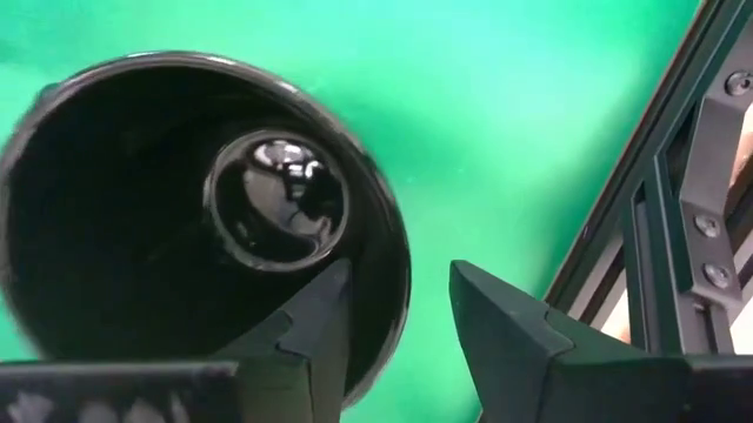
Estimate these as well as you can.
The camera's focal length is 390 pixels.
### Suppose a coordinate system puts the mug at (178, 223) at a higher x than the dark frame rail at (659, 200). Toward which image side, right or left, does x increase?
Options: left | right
left

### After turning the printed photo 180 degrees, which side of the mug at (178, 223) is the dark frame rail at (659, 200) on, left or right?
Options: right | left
left

